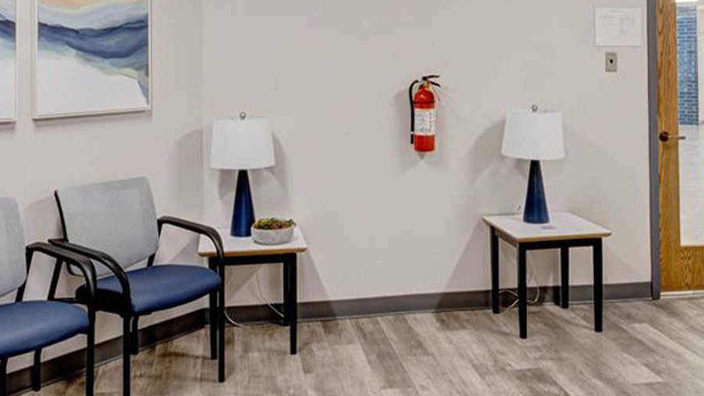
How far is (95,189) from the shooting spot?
2.51 metres

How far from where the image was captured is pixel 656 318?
338 centimetres

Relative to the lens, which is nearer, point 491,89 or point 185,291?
point 185,291

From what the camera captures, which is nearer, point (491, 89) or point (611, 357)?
point (611, 357)

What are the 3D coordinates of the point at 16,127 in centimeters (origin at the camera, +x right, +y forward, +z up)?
(-107, 235, 22)

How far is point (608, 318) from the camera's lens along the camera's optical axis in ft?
11.0

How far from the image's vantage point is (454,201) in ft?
11.2

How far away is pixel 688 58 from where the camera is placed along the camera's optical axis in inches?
144

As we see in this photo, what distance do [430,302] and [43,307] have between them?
1.81m

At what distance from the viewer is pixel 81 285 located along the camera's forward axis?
2.32m

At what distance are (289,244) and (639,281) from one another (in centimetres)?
174

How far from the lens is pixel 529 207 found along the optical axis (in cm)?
328

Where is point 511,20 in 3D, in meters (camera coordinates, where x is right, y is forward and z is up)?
(0.68, 3.39, 0.77)

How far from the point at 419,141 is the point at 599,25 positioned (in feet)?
3.22

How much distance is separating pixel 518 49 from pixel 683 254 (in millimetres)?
1233

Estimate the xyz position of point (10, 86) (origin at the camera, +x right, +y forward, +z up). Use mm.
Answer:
(-1066, 2289, 349)

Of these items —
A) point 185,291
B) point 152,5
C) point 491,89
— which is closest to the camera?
point 185,291

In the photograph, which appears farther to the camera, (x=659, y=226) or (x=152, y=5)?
(x=659, y=226)

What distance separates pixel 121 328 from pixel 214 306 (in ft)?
1.15

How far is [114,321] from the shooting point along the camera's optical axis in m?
2.74

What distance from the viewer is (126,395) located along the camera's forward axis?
2.19 m

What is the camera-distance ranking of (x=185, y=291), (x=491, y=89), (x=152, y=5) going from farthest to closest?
1. (x=491, y=89)
2. (x=152, y=5)
3. (x=185, y=291)

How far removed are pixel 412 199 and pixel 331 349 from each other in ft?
2.59
